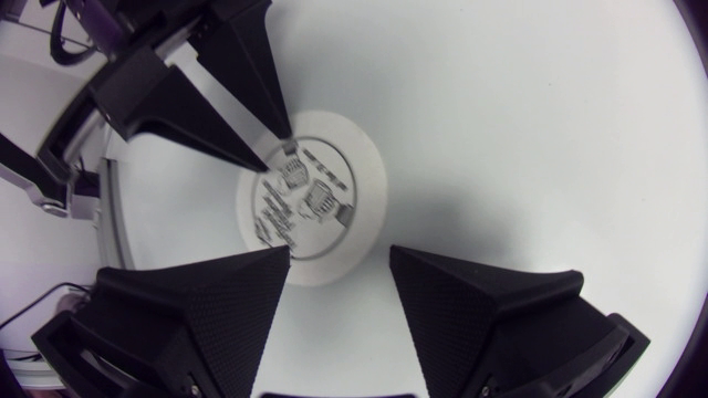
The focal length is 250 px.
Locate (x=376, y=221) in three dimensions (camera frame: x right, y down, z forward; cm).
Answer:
(1.6, 1.8, 12.4)

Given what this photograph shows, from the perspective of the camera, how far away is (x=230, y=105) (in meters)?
0.18

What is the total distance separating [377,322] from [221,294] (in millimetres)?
86

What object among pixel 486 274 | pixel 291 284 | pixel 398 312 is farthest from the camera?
pixel 291 284

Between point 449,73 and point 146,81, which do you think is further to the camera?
point 449,73

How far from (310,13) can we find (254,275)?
182 mm

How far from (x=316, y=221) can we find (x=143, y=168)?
0.27m

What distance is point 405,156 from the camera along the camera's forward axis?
12.2 cm

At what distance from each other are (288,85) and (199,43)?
0.07 meters

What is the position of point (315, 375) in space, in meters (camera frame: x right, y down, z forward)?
(-0.019, 0.121, 0.127)

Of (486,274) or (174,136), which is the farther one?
(174,136)

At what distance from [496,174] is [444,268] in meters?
0.06

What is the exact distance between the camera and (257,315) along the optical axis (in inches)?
3.42

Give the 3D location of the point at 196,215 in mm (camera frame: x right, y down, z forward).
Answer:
(-124, 24, 184)

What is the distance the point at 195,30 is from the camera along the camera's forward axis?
0.10 meters

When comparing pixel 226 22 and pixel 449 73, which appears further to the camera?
pixel 449 73

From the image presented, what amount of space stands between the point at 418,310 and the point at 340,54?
5.80 inches

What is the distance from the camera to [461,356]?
56 millimetres

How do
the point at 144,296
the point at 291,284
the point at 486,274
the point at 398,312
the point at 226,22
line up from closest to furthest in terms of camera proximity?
the point at 144,296
the point at 486,274
the point at 226,22
the point at 398,312
the point at 291,284

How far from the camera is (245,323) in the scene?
76 millimetres

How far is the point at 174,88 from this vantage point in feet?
0.25

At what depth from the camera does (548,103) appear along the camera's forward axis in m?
0.09

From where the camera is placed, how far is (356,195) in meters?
0.13
